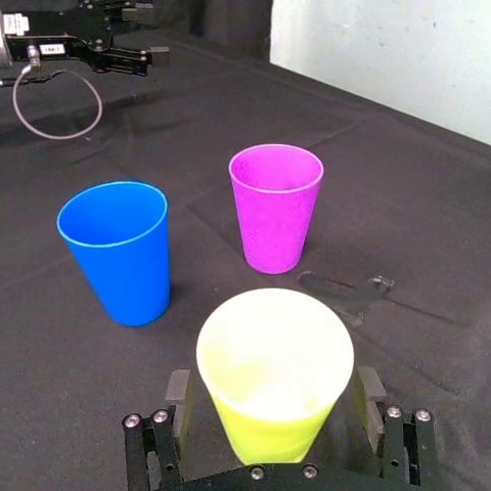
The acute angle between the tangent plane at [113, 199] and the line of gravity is 11 deg.
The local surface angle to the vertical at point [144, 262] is 7 deg.
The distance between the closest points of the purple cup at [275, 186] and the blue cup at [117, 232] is 4.4 cm.
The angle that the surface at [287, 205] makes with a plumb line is 7 deg.
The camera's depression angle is 41 deg.
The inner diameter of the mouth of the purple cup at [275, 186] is 6.1 cm.
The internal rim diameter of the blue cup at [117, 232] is 5.9 cm.
